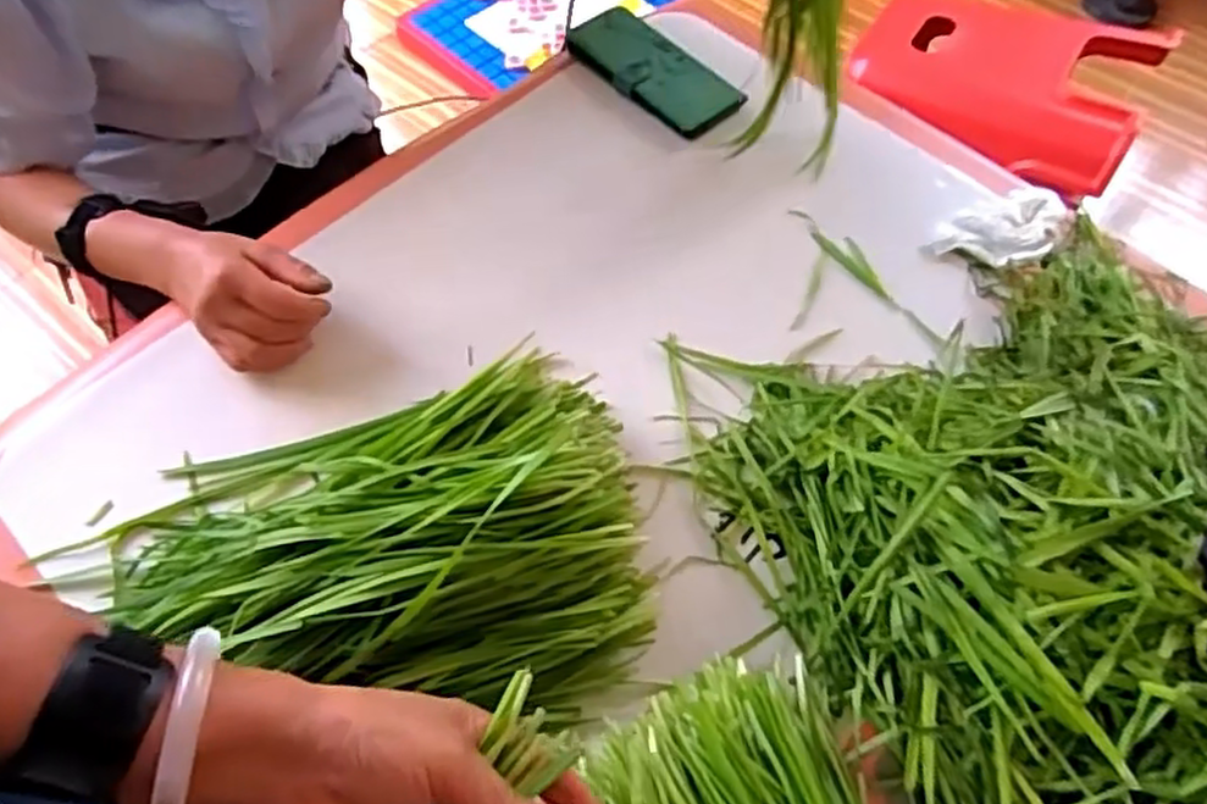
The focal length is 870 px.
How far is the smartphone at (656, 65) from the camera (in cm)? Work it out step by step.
Opposite edges: (583, 22), (720, 122)
Real span across the view ≈ 15.6 cm
Apparent span = √((720 − 583)² + (122 − 22)²) = 170 px
Distance = focal length × real span / apparent span = 870 × 15.6 / 170 = 79.8 cm
